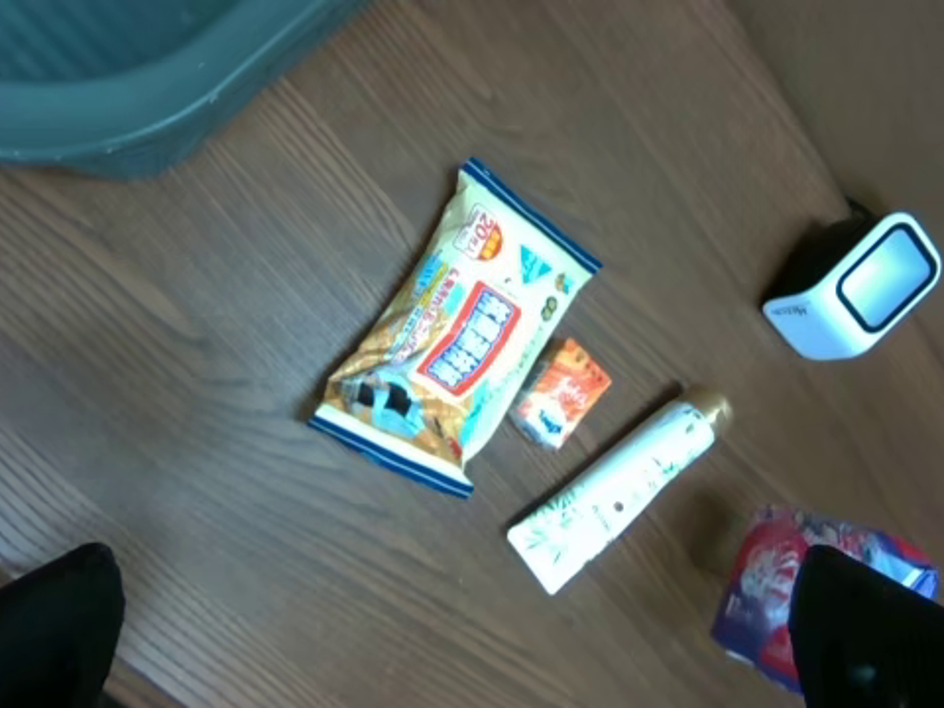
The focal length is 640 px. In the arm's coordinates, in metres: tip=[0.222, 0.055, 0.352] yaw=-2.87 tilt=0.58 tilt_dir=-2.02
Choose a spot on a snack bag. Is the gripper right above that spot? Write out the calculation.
Snack bag: pixel (423, 386)
Spot straight below the gripper: (229, 390)
Error right in the image ≈ 0.132 m
Error up in the image ≈ 0.001 m
Image right, in the arm's axes = (cos(yaw), sin(yaw)) = (cos(-2.87), sin(-2.87)) = (-0.963, -0.268)
Image up, in the arm's axes = (-sin(yaw), cos(yaw)) = (0.268, -0.963)
Move = error right · image right + error up · image up = 0.132 · (-0.963, -0.268) + 0.001 · (0.268, -0.963) = (-0.127, -0.036) m
Target = tip + move = (0.222, 0.055) + (-0.127, -0.036) = (0.095, 0.019) m
Distance to move = √((-0.127)² + (-0.036)²) = 0.132 m
Lined up (within 0.02 m)? 0.132 ≥ 0.02, so no
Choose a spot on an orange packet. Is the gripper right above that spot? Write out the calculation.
Orange packet: pixel (567, 386)
Spot straight below the gripper: (229, 390)
Error right in the image ≈ 0.247 m
Error up in the image ≈ -0.001 m
Image right, in the arm's axes = (cos(yaw), sin(yaw)) = (cos(-2.87), sin(-2.87)) = (-0.963, -0.268)
Image up, in the arm's axes = (-sin(yaw), cos(yaw)) = (0.268, -0.963)
Move = error right · image right + error up · image up = 0.247 · (-0.963, -0.268) + (-0.001) · (0.268, -0.963) = (-0.238, -0.065) m
Target = tip + move = (0.222, 0.055) + (-0.238, -0.065) = (-0.016, -0.010) m
Distance to move = √((-0.238)² + (-0.065)²) = 0.247 m
Lined up (within 0.02 m)? 0.247 ≥ 0.02, so no
